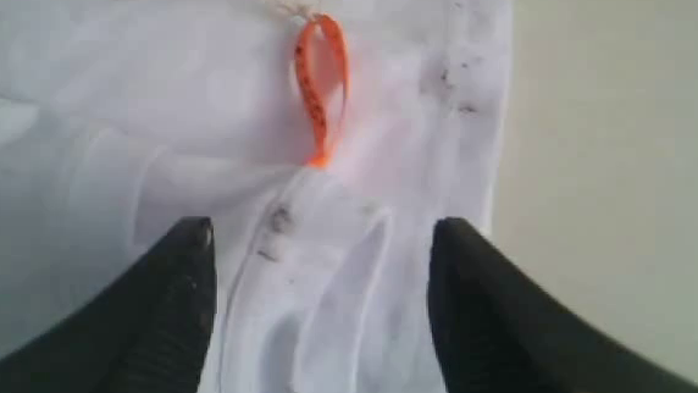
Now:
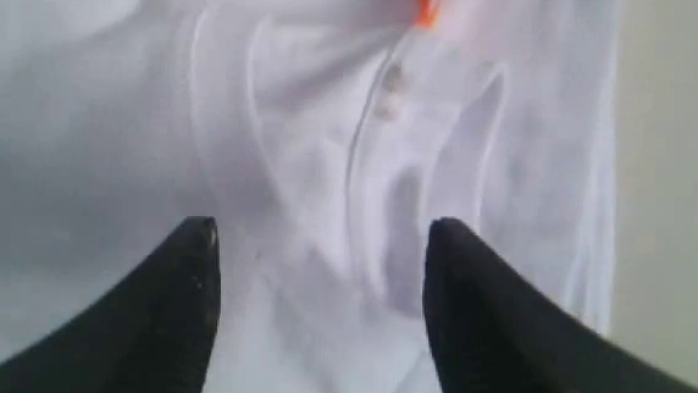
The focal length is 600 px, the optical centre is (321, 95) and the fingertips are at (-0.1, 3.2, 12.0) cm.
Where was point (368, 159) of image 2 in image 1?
[248, 302]
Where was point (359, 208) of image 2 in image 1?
[235, 356]
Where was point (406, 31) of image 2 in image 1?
[298, 171]
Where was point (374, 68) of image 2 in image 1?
[262, 206]
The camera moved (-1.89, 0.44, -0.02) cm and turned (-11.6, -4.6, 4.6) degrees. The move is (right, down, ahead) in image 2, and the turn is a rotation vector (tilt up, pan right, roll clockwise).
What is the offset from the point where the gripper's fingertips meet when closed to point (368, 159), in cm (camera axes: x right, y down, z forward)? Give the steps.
Same point in image 1: (248, 302)
Lens distortion: small
Without the rotation = (248, 302) rotated by (11.6, 4.6, -4.6) degrees = (310, 176)
Shift in x = 310 - 368 = -58 px
Pixels from centre = 310 - 321 = -11 px
Depth = (focal length * move right - pixels from centre * move ahead) / shift = (600 * (-1.89) - (-11) * (-0.02)) / (-58) = (-1134 - 0.22) / (-58) = -1134.22 / (-58) = 19.6 cm
Right of the camera = (x - centre x) * depth / focal length = (368 - 321) * 19.6 / 600 = 1.5 cm
Down from the camera = (y - centre y) * depth / focal length = (159 - 95) * 19.6 / 600 = 2.1 cm
Offset = (right, down, depth) - fingertips = (1.5, 2.1, 19.6) - (-0.1, 3.2, 12.0) = (1.6, -1.1, 7.6) cm
Would the fingertips close on that exact spot? no
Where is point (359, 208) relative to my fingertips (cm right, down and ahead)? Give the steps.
Same point in image 1: (235, 356)
Lens distortion: small
Without the rotation = (235, 356) rotated by (11.6, 4.6, -4.6) degrees = (303, 224)
Shift in x = 303 - 359 = -56 px
Pixels from centre = 303 - 321 = -18 px
Depth = (focal length * move right - pixels from centre * move ahead) / shift = (600 * (-1.89) - (-18) * (-0.02)) / (-56) = (-1134 - 0.36) / (-56) = -1134.36 / (-56) = 20.3 cm
Right of the camera = (x - centre x) * depth / focal length = (359 - 321) * 20.3 / 600 = 1.3 cm
Down from the camera = (y - centre y) * depth / focal length = (208 - 95) * 20.3 / 600 = 3.8 cm
Offset = (right, down, depth) - fingertips = (1.3, 3.8, 20.3) - (-0.1, 3.2, 12.0) = (1.4, 0.6, 8.3) cm
Would the fingertips close on that exact spot? no
